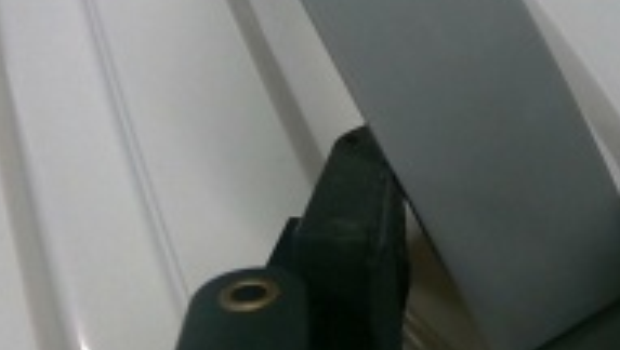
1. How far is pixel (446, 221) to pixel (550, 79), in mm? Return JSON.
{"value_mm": 24}
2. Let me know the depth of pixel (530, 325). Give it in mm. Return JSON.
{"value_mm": 90}
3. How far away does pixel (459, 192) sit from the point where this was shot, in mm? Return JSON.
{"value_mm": 91}
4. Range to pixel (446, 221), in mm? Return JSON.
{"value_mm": 91}
